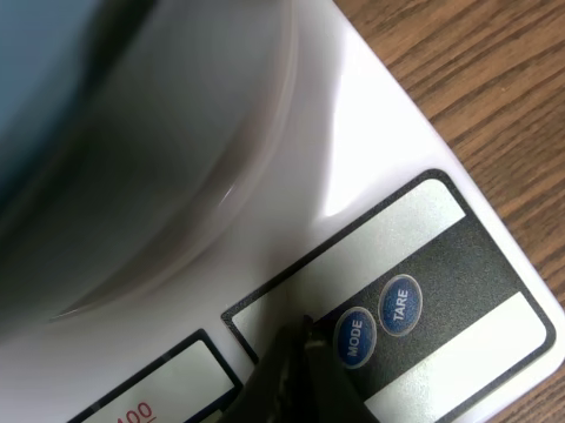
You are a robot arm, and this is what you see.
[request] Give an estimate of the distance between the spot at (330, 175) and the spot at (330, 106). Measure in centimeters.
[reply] The straight-line distance between the spot at (330, 175) and the spot at (330, 106) is 1.9 centimeters.
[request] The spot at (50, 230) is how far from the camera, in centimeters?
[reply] Relative to the camera, the spot at (50, 230) sits at a depth of 9.8 centimeters.
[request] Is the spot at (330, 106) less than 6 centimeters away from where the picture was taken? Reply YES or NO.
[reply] NO
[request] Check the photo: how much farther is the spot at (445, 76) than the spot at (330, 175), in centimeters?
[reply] Relative to the camera, the spot at (445, 76) is deeper than the spot at (330, 175) by 2.1 centimeters.
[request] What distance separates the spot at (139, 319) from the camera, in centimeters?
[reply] The range from the camera to the spot at (139, 319) is 10.1 centimeters.
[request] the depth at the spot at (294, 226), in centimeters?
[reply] The depth of the spot at (294, 226) is 9.9 centimeters.
